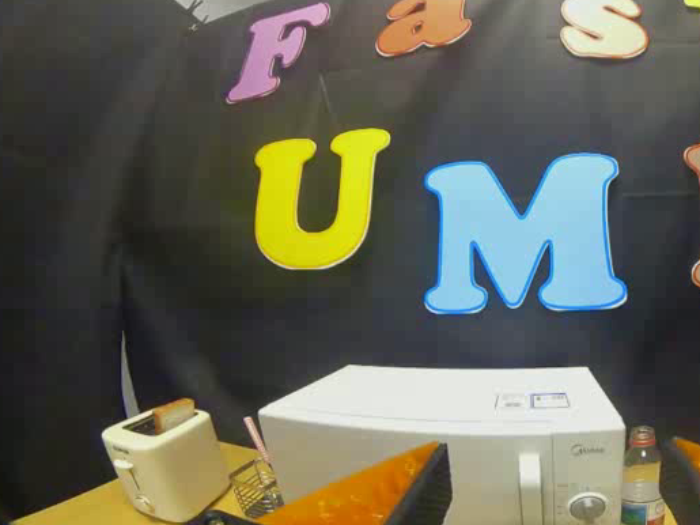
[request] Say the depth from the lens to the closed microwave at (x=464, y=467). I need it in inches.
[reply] 15.0 inches
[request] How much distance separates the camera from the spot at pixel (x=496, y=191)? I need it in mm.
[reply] 734 millimetres
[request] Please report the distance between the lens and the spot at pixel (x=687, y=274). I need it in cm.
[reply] 57.8 centimetres
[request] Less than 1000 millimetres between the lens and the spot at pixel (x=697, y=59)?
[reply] Yes
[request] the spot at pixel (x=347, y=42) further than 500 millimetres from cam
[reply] Yes
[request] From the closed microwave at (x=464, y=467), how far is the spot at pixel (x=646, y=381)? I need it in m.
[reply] 0.441 metres
